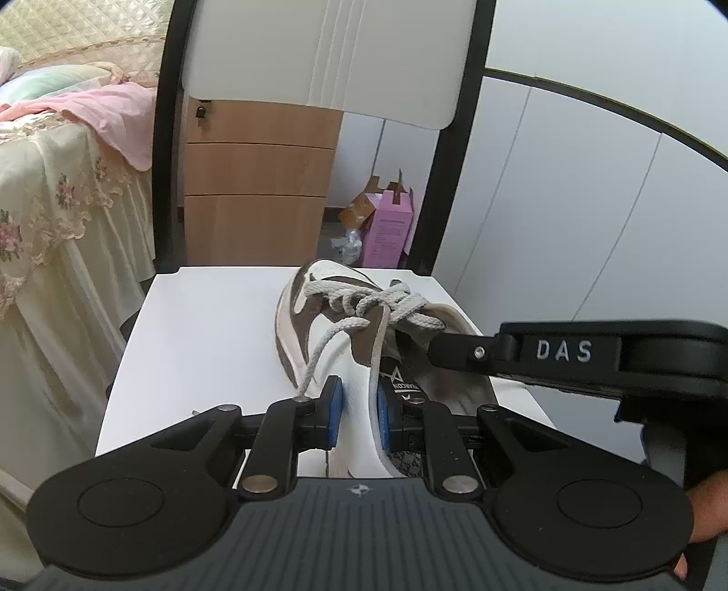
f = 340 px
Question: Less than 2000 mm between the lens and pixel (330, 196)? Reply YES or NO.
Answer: YES

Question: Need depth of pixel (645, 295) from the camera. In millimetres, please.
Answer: 426

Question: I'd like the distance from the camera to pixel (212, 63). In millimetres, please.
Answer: 241

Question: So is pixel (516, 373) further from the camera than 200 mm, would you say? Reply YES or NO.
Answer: NO

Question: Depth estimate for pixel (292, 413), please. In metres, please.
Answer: 0.091

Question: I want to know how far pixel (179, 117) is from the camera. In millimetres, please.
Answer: 270

